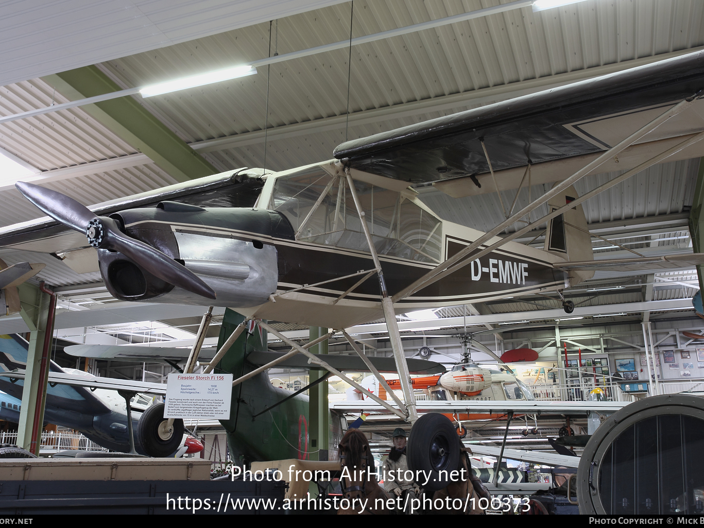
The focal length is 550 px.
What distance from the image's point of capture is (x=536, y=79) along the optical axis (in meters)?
8.06

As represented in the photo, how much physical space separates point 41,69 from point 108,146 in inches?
166

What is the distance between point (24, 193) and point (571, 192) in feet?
23.2

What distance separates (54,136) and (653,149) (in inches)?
359

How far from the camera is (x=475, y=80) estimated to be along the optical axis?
819cm

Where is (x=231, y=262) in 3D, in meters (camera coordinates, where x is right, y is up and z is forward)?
(-1.08, 0.01, 4.94)

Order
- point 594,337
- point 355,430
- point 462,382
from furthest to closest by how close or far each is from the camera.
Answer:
point 594,337
point 462,382
point 355,430

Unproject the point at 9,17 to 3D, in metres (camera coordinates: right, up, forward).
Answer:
(-3.08, 2.21, 4.94)

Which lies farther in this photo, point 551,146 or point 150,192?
point 150,192

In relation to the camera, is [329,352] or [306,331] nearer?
[306,331]

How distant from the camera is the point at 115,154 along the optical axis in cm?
1004

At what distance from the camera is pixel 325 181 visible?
19.4 feet

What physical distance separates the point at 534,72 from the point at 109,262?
21.0 ft

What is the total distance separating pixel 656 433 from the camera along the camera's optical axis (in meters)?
3.11

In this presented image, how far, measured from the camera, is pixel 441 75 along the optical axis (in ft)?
26.8

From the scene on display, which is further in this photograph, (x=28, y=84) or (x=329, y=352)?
(x=329, y=352)

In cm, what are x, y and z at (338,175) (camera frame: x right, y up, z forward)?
(-15, 93, 586)

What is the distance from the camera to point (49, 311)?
1365 centimetres

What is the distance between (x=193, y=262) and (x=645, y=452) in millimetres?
3544

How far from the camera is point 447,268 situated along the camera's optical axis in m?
6.12

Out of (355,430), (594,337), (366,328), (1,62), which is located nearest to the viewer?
(355,430)

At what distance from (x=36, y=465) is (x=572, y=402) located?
41.6 ft

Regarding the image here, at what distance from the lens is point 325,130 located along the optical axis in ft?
30.7
